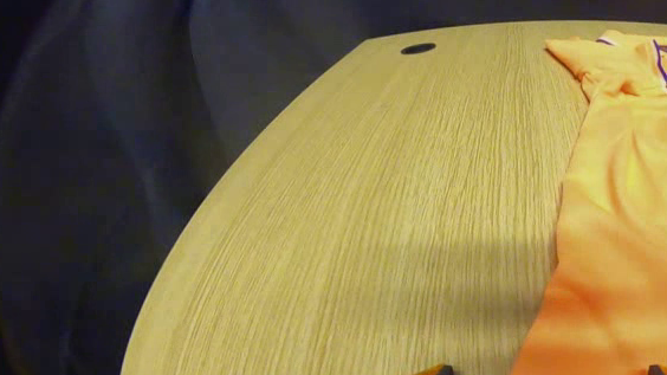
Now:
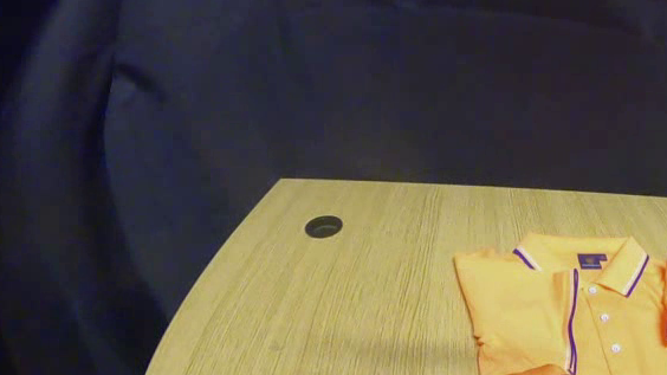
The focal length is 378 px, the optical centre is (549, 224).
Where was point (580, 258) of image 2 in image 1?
[656, 45]
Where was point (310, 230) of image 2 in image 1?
[405, 51]
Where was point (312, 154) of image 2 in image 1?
[401, 9]
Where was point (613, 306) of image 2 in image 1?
out of view
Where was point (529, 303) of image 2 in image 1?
[619, 59]
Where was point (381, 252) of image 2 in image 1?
[479, 54]
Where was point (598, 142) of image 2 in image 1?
out of view
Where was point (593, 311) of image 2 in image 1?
out of view
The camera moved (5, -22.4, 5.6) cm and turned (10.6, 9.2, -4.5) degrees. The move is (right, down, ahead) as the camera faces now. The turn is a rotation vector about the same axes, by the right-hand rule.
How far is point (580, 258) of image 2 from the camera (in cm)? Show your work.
Match in image 1: (656, 45)
Lens distortion: too large to triangulate
Depth ≈ 46.6 cm
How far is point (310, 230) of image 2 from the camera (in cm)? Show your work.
Match in image 1: (405, 51)
Lens distortion: too large to triangulate
Depth ≈ 43.5 cm
